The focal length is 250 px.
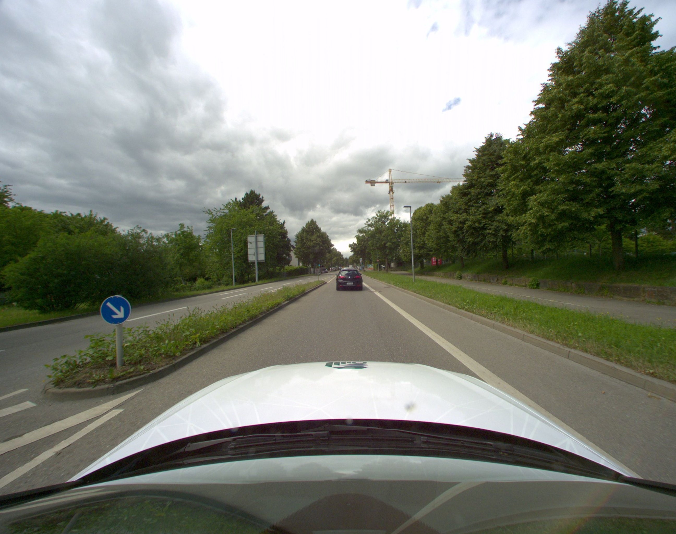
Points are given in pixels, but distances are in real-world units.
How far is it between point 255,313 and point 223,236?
3175 cm

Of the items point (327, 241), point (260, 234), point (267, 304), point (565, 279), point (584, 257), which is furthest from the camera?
point (327, 241)

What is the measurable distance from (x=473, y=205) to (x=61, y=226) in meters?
49.1

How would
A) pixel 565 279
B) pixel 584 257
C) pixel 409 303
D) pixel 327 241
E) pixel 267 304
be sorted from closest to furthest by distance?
pixel 267 304, pixel 409 303, pixel 565 279, pixel 584 257, pixel 327 241

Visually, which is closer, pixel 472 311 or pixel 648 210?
pixel 472 311

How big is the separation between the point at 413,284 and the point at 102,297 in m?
16.9

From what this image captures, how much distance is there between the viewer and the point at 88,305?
12489 millimetres

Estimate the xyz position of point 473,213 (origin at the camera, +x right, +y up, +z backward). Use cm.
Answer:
(1074, 417, -2075)

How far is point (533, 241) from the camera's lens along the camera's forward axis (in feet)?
42.2

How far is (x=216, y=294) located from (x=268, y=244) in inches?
677

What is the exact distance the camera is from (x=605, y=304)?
9.59 meters

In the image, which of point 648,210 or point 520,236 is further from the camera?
point 520,236

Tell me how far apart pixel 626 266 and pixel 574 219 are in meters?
3.88

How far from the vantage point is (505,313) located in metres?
6.56

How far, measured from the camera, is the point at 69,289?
34.9 ft

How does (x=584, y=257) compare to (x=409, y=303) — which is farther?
(x=584, y=257)

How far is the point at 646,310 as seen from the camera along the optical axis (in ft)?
27.0

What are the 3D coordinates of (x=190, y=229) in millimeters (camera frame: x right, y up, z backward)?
(-30959, 7252, -51448)

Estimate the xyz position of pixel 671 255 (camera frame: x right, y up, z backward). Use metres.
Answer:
(15.65, 0.45, -12.03)

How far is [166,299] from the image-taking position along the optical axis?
1518cm

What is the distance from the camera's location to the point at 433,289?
13651 millimetres

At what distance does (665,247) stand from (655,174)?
5683mm

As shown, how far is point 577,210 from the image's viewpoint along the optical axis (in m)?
11.8
